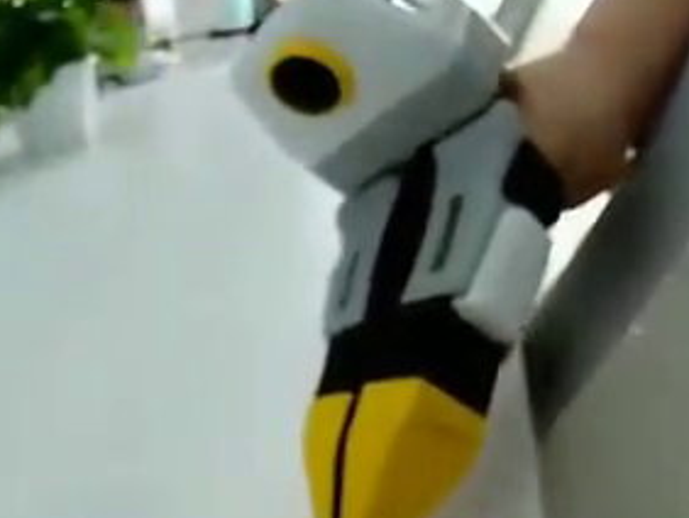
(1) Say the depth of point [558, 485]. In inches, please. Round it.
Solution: It's roughly 8 in from the lens.
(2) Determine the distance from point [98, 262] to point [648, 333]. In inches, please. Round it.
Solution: Around 13 in.
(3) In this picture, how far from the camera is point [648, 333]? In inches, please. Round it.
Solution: I'd say 8 in.
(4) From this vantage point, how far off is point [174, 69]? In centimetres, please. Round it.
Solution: Its depth is about 152 cm.
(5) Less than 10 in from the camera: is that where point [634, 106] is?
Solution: yes
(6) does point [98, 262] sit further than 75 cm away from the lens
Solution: no
